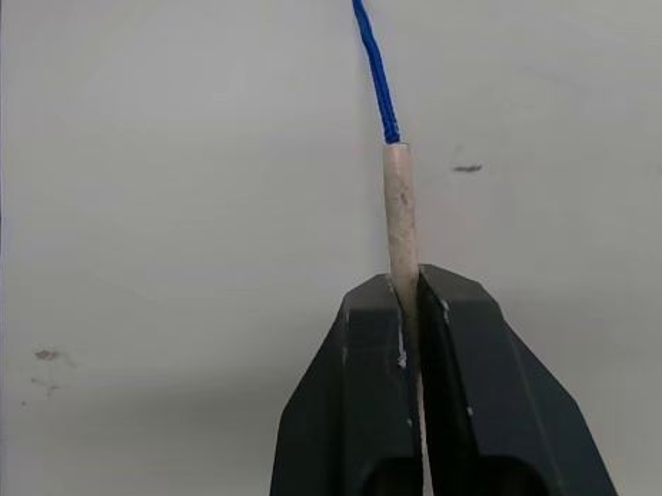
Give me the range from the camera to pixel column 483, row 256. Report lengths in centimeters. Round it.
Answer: 11 cm.
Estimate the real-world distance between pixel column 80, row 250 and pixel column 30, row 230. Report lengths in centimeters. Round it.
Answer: 1 cm.
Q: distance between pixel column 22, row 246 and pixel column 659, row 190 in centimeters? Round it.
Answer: 14 cm.
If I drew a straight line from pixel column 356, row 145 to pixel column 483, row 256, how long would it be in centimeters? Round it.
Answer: 4 cm.
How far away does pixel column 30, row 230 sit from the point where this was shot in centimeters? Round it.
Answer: 12 cm.
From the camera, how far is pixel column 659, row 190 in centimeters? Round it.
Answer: 12 cm.
